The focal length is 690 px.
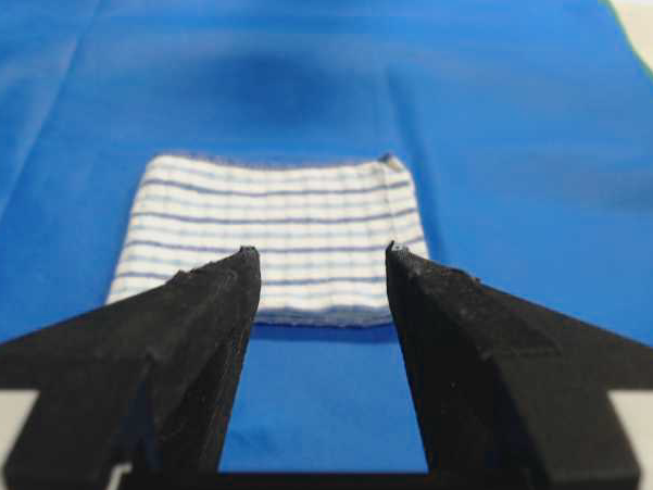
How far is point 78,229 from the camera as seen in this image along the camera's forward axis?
43.7 cm

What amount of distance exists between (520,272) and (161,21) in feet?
1.332

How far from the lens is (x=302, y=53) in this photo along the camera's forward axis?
1.986 feet

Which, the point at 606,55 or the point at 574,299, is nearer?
the point at 574,299

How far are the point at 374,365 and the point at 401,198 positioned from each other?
126 millimetres

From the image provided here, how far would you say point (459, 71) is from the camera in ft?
1.955

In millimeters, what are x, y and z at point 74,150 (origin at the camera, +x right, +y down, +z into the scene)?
(-182, -68, 493)

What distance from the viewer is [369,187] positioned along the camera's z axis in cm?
46.6

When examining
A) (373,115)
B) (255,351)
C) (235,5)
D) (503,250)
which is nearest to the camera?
(255,351)

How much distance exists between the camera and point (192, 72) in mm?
576

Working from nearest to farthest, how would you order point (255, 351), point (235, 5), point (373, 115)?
point (255, 351), point (373, 115), point (235, 5)

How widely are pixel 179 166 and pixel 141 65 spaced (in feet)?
0.538

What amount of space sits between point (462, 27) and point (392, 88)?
0.422 feet

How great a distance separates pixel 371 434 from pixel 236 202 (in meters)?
0.181

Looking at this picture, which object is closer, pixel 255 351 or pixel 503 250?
pixel 255 351

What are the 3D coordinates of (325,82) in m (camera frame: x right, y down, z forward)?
(-0.001, -0.136, 0.575)

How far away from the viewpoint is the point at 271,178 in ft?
1.550

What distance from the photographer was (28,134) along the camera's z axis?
50.3 centimetres

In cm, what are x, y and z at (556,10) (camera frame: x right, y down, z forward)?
(22.6, -23.1, 68.1)

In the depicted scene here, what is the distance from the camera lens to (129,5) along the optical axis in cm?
65.0

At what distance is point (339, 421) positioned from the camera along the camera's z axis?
353mm

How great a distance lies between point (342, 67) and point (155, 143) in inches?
7.17

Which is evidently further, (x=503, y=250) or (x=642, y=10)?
(x=642, y=10)
